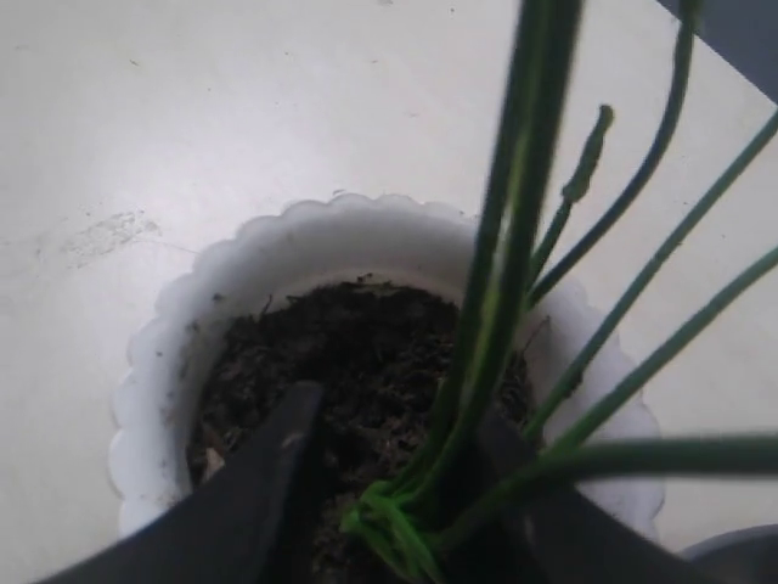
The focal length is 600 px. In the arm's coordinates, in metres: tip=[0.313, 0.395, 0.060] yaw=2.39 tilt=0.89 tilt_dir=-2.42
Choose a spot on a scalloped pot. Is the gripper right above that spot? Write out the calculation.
Scalloped pot: pixel (258, 274)
Spot straight below the gripper: (347, 493)
Offset right in the image: about -0.031 m
Offset up in the image: about 0.037 m
Image right, in the arm's axes = (cos(yaw), sin(yaw)) = (cos(2.39), sin(2.39)) = (-0.731, 0.683)
Image up, in the arm's axes = (-sin(yaw), cos(yaw)) = (-0.683, -0.731)
Move = offset right * image right + offset up * image up = -0.031 * (-0.731, 0.683) + 0.037 * (-0.683, -0.731) = (-0.003, -0.048) m
Goal = tip + move = (0.313, 0.395) + (-0.003, -0.048) = (0.310, 0.347) m
Distance to move = sqrt((-0.003)^2 + (-0.048)^2) = 0.048 m
Lined up (within 0.02 m)? 0.048 >= 0.02, so no
